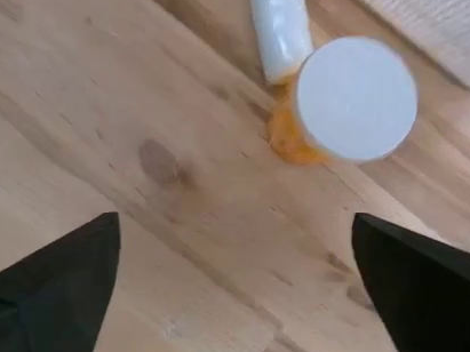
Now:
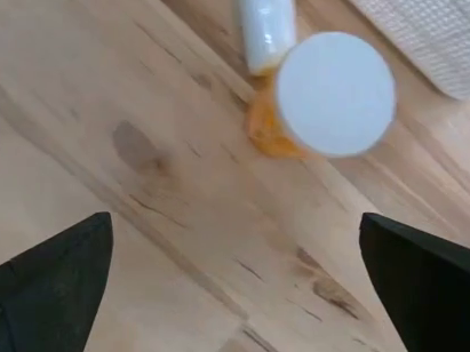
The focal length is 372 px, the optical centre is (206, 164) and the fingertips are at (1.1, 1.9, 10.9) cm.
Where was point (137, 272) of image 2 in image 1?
[168, 284]
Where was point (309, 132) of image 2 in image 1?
[333, 138]
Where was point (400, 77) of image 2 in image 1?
[422, 74]
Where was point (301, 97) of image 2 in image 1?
[322, 105]
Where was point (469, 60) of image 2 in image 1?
out of view
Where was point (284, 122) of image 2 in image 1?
[305, 131]
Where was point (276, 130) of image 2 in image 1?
[298, 139]
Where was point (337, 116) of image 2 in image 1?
[360, 120]
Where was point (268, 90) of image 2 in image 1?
[287, 100]
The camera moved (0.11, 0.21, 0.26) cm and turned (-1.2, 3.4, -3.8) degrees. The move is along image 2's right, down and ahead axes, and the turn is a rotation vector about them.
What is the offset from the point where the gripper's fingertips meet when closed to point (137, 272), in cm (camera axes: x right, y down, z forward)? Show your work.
Same point in image 1: (168, 284)
Lens distortion: small
With the camera's turn undone = (168, 284) rotated by (1.2, -3.4, 3.8) degrees = (138, 273)
Shift in x = 138 - 137 = 1 px, too small to triangulate
Depth ≈ 18.5 cm
Right of the camera = (x - centre x) × depth / focal length = (137 - 206) × 18.5 / 372 = -3.4 cm
Down from the camera = (y - centre y) × depth / focal length = (272 - 164) × 18.5 / 372 = 5.4 cm
Offset = (right, down, depth) - fingertips = (-3.4, 5.4, 18.5) - (1.1, 1.9, 10.9) = (-4.5, 3.5, 7.6) cm
Would the fingertips close on that exact spot? no
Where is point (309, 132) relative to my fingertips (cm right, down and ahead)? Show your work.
Same point in image 1: (333, 138)
Lens distortion: small
With the camera's turn undone = (333, 138) rotated by (1.2, -3.4, 3.8) degrees = (311, 138)
Shift in y = 138 - 132 = 6 px, too small to triangulate
Depth ≈ 13.1 cm
Right of the camera = (x - centre x) × depth / focal length = (309 - 206) × 13.1 / 372 = 3.6 cm
Down from the camera = (y - centre y) × depth / focal length = (132 - 164) × 13.1 / 372 = -1.1 cm
Offset = (right, down, depth) - fingertips = (3.6, -1.1, 13.1) - (1.1, 1.9, 10.9) = (2.5, -3.0, 2.2) cm
Would the fingertips close on that exact spot? no
